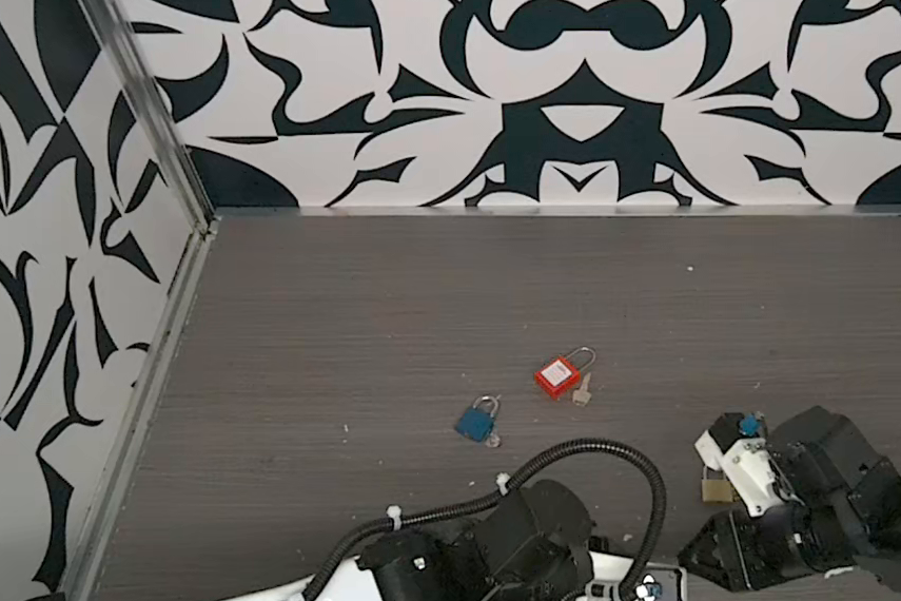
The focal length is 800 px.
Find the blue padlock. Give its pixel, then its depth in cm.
(476, 422), 99.8 cm
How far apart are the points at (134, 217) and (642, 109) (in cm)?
72.1
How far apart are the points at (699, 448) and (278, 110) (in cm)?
77.6
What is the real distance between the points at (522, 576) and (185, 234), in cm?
93.3
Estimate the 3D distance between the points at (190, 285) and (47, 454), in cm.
36.4
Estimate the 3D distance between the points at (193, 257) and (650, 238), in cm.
71.3
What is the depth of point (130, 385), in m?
1.093
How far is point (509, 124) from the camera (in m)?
1.171
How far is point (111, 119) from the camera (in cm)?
104.7
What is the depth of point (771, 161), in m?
1.236
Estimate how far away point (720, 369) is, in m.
1.052
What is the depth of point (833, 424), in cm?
58.4
